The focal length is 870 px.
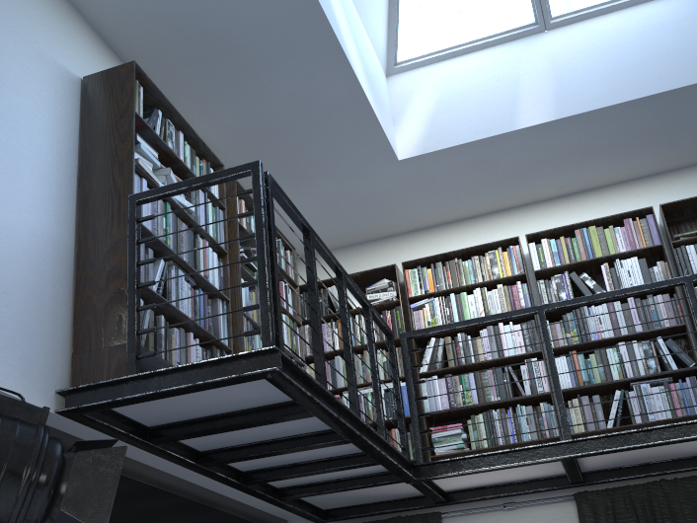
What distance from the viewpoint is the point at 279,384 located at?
3332mm

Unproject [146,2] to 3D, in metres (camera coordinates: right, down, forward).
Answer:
(-1.01, -1.30, 4.35)

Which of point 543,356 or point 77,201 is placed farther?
point 543,356

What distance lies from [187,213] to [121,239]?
2.14ft

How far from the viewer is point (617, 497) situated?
5.56 metres

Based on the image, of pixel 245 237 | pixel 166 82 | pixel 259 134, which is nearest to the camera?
pixel 245 237

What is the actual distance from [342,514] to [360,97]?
287 centimetres

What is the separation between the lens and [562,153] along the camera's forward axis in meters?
6.05

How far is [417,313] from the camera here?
6294 mm

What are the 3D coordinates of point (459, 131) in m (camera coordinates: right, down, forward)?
(0.73, -0.86, 5.86)

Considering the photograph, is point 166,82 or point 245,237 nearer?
point 245,237

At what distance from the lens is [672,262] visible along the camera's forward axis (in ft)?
19.8

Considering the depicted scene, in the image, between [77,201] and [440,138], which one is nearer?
[77,201]

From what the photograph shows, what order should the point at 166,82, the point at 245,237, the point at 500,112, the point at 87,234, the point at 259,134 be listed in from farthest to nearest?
the point at 500,112
the point at 259,134
the point at 166,82
the point at 87,234
the point at 245,237

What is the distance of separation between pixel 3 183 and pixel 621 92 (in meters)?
3.86

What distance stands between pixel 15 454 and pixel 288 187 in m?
4.27

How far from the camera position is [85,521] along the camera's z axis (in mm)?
1950

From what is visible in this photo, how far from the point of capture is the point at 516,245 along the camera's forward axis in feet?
20.9

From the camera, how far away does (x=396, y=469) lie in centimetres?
481

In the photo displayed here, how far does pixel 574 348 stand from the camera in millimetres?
5892

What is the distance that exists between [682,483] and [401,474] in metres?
1.85

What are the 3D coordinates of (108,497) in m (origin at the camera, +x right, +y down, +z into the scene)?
(-0.56, 0.55, 1.99)

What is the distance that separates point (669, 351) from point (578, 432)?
795 millimetres
